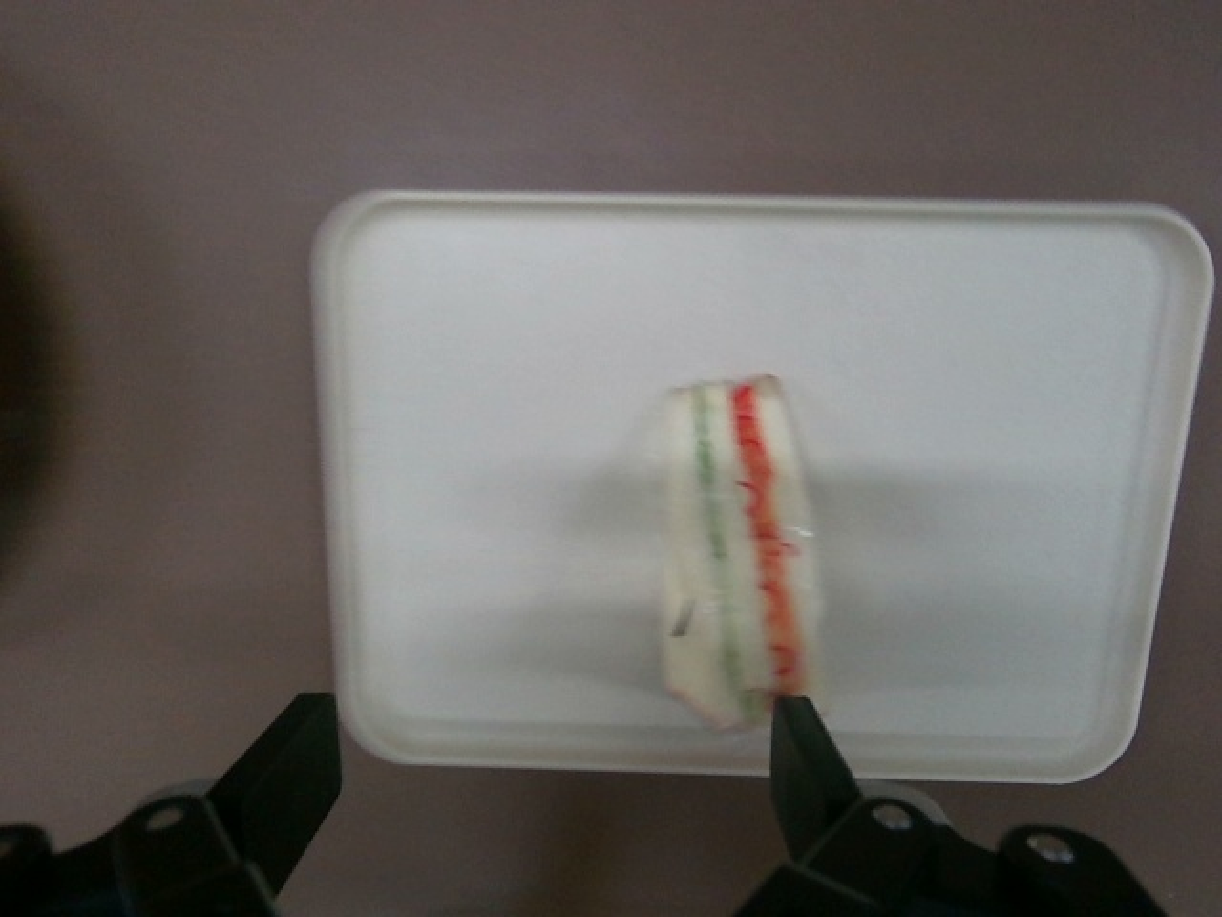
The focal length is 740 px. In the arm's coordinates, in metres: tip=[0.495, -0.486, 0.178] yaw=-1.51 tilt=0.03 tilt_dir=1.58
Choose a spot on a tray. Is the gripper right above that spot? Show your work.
Tray: at (499, 383)
Going straight down, the gripper lands at: (598, 520)
Error right in the picture ≈ -0.043 m
Error up in the picture ≈ 0.063 m
Picture right, in the arm's axes = (cos(yaw), sin(yaw)) = (cos(-1.51), sin(-1.51)) = (0.061, -0.998)
Picture up, in the arm's axes = (-sin(yaw), cos(yaw)) = (0.998, 0.061)
Move = error right × picture right + error up × picture up = -0.043 × (0.061, -0.998) + 0.063 × (0.998, 0.061) = (0.060, 0.047) m
Goal = tip + move = (0.495, -0.486) + (0.060, 0.047) = (0.555, -0.439) m
Distance to move = √(0.060² + 0.047²) = 0.076 m
Lined up (within 0.02 m)? 0.076 ≥ 0.02, so no
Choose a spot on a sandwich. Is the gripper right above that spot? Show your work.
Sandwich: at (743, 554)
Going straight down, the gripper lands at: (598, 520)
Error right in the picture ≈ 0.062 m
Error up in the picture ≈ -0.009 m
Picture right, in the arm's axes = (cos(yaw), sin(yaw)) = (cos(-1.51), sin(-1.51)) = (0.061, -0.998)
Picture up, in the arm's axes = (-sin(yaw), cos(yaw)) = (0.998, 0.061)
Move = error right × picture right + error up × picture up = 0.062 × (0.061, -0.998) + (-0.009) × (0.998, 0.061) = (-0.005, -0.062) m
Goal = tip + move = (0.495, -0.486) + (-0.005, -0.062) = (0.490, -0.548) m
Distance to move = √((-0.005)² + (-0.062)²) = 0.062 m
Lined up (within 0.02 m)? 0.062 ≥ 0.02, so no
